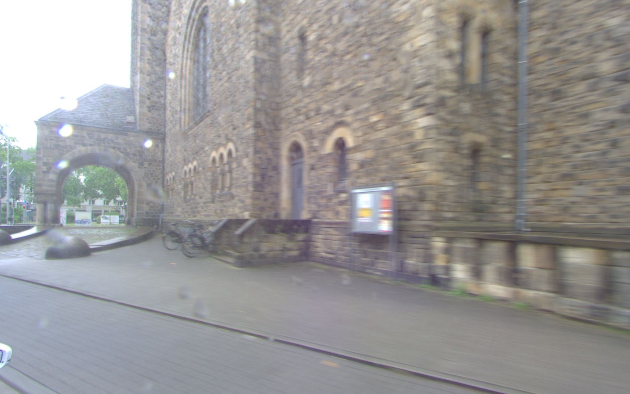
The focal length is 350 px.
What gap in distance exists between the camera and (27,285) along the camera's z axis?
298 inches

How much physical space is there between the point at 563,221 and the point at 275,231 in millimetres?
6954

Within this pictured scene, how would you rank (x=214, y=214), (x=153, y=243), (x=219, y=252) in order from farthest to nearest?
(x=153, y=243) → (x=214, y=214) → (x=219, y=252)

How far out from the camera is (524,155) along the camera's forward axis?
8358mm

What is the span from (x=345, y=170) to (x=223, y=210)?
20.6 ft

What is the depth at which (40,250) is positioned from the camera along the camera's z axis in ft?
46.9

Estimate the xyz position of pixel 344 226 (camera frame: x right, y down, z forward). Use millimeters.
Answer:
(759, 728, 9124)

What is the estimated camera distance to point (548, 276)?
4.94 meters

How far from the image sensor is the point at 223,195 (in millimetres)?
14393

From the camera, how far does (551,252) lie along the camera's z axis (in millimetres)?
4911

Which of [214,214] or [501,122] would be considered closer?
[501,122]

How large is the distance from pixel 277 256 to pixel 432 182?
15.8 feet

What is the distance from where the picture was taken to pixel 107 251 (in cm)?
1351

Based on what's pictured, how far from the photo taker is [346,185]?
31.1 ft

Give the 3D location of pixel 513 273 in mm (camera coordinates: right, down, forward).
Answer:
(3127, 1155, 5439)

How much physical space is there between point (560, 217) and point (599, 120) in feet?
6.78

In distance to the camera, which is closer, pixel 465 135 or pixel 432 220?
pixel 432 220

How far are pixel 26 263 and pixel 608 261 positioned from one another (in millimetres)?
13730

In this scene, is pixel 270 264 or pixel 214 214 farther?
pixel 214 214

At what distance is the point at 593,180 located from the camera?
7261mm

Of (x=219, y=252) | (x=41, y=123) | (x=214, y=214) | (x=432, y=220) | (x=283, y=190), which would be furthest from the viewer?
(x=41, y=123)

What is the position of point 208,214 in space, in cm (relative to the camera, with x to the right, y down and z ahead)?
(-486, 79, 1618)

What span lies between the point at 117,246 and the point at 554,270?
15.7 m
